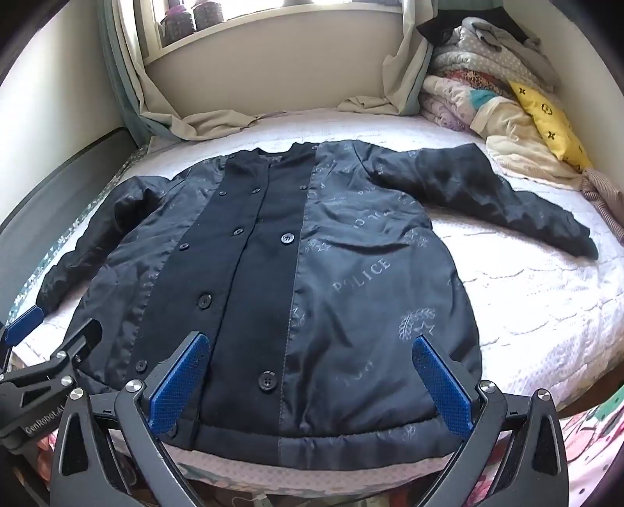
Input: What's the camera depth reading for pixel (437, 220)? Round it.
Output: 28 cm
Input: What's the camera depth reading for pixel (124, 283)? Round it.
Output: 24 cm
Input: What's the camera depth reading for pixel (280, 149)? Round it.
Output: 58 cm
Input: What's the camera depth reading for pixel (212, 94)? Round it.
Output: 82 cm
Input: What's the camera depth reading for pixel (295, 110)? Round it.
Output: 91 cm
